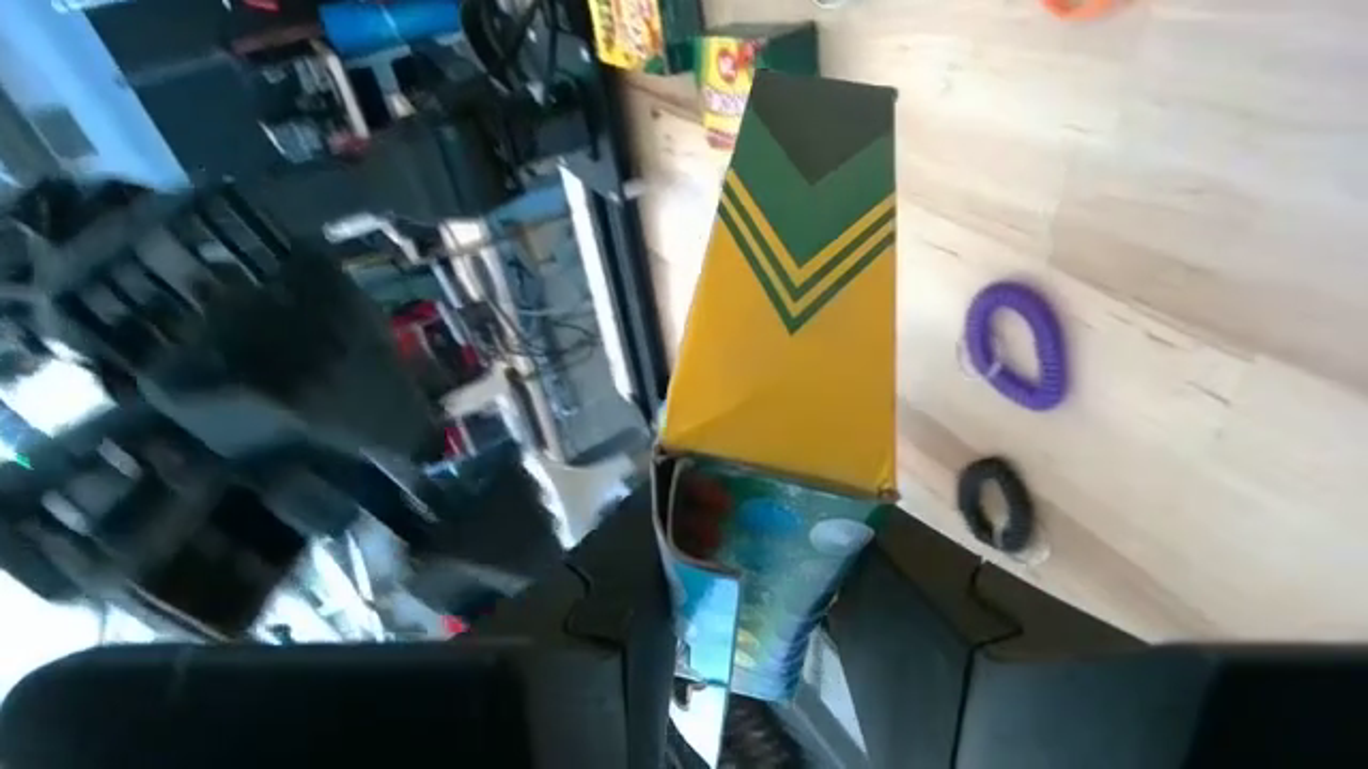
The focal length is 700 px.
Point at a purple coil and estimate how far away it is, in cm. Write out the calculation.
Location: (1014, 297)
Endpoints: (996, 286), (1037, 409)
Apparent size = √((1037 - 996)² + (409 - 286)²) = 130 px
Physical size ≈ 5.4 cm
Distance = focal length · physical size / apparent size = 700 · 5.4 / 130 = 29.1 cm
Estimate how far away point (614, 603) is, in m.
0.07
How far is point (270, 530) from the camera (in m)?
0.24
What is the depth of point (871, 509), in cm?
7.1
